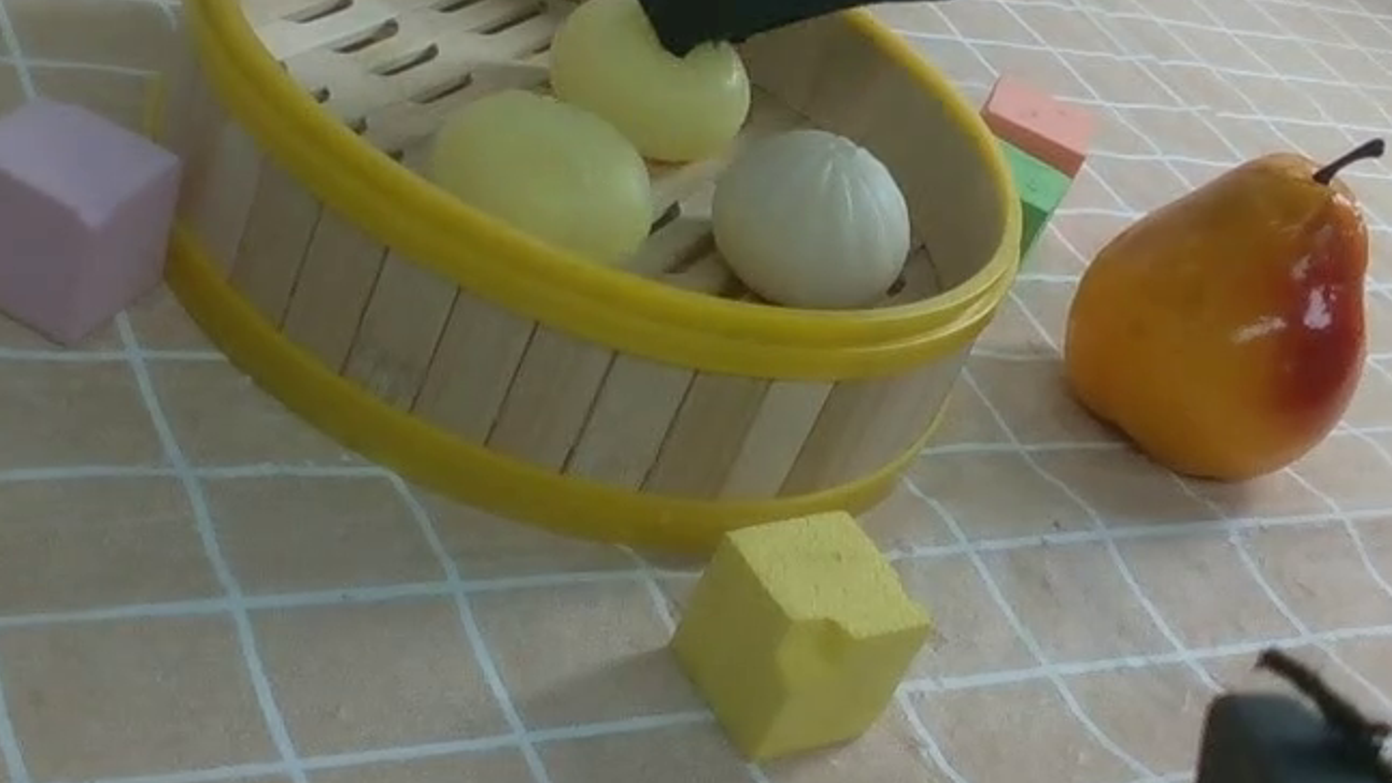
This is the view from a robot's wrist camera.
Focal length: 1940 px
relative to the basket at <637, 407>, is the yellow cube at <799, 633> down or up in the photo
=> down
With the gripper camera view in mind, would the yellow cube at <799, 633> be wider than 0.02 m? Yes or no?
=> yes
